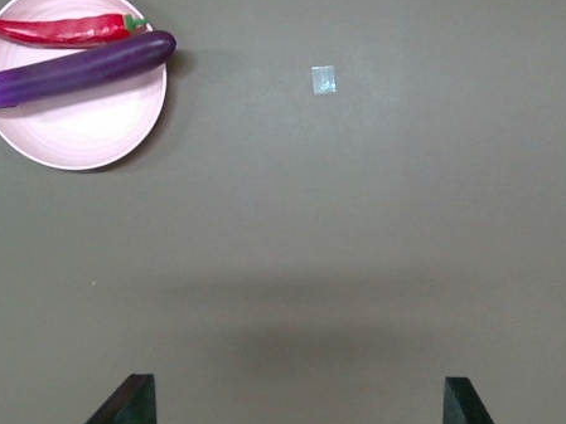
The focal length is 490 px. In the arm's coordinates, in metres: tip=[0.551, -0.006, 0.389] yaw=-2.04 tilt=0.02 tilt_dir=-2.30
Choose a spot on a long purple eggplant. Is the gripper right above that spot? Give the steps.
Long purple eggplant: pixel (117, 61)
Spot straight below the gripper: (318, 223)
Gap right in the image: about -0.195 m
Gap up in the image: about 0.177 m
Image right, in the arm's axes = (cos(yaw), sin(yaw)) = (cos(-2.04), sin(-2.04)) = (-0.452, -0.892)
Image up, in the arm's axes = (-sin(yaw), cos(yaw)) = (0.892, -0.452)
Move = gap right * image right + gap up * image up = -0.195 * (-0.452, -0.892) + 0.177 * (0.892, -0.452) = (0.246, 0.094) m
New position = tip + move = (0.551, -0.006) + (0.246, 0.094) = (0.797, 0.088) m
Distance to move = sqrt(0.246^2 + 0.094^2) = 0.263 m
Lined up (within 0.02 m)? 0.263 >= 0.02, so no
